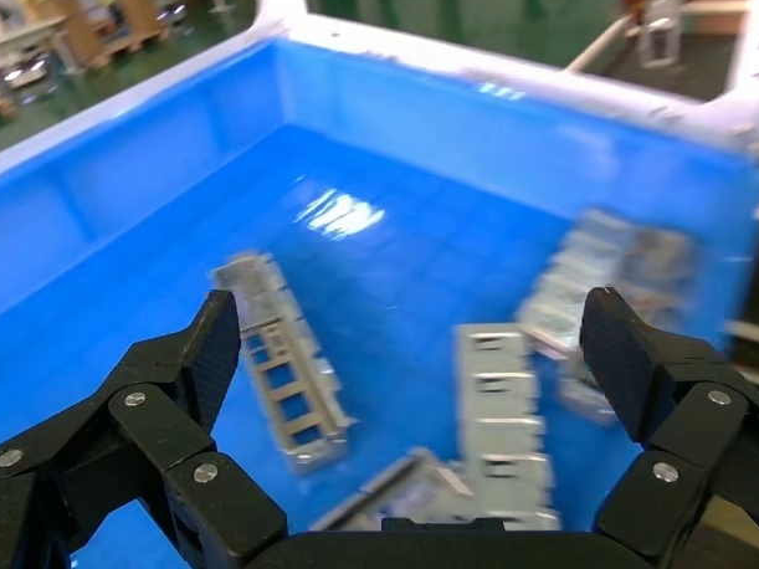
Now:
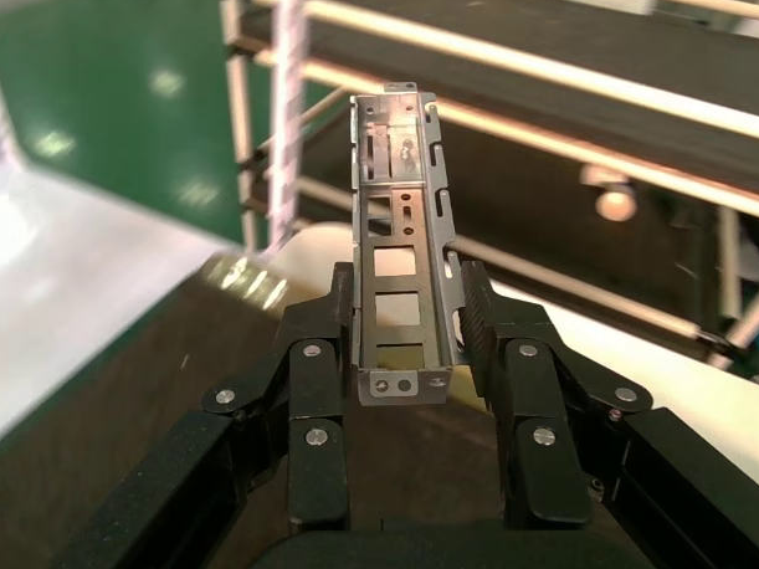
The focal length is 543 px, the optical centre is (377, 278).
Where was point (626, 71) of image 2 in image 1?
out of view
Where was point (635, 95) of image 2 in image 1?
out of view
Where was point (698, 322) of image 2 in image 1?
out of view
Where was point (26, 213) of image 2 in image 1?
hidden
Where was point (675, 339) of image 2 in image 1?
out of view
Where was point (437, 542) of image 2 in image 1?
on the gripper
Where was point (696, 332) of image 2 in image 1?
out of view
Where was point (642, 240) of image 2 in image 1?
out of view
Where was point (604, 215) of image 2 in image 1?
out of view
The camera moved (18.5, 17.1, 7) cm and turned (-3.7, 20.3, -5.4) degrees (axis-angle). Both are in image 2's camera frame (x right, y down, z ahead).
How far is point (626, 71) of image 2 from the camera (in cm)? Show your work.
In image 1: out of view, so can't triangulate
Estimated depth ≈ 91.2 cm
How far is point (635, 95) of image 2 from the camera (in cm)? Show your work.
In image 1: out of view, so can't triangulate
Estimated depth ≈ 78.9 cm
